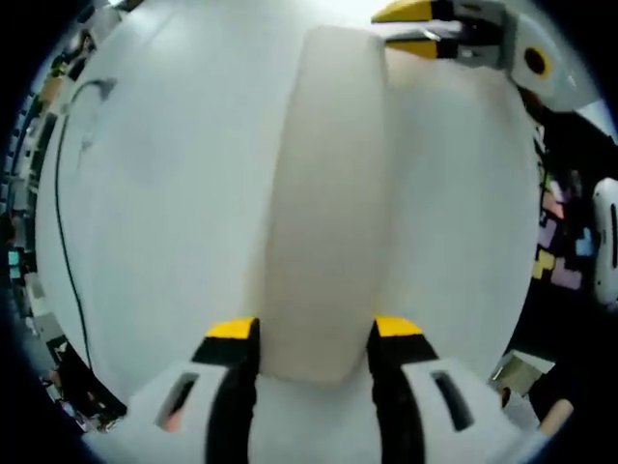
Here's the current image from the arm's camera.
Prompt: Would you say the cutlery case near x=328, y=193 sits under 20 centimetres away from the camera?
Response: yes

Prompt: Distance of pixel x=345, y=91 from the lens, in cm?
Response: ~8.9 centimetres

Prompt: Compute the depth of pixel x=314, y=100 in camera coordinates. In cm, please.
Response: ~8.9 centimetres

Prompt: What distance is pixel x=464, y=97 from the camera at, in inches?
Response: ~4.8 inches

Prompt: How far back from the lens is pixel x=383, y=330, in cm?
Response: ~8.5 centimetres

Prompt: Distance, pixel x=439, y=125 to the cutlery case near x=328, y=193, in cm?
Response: ~11.8 centimetres

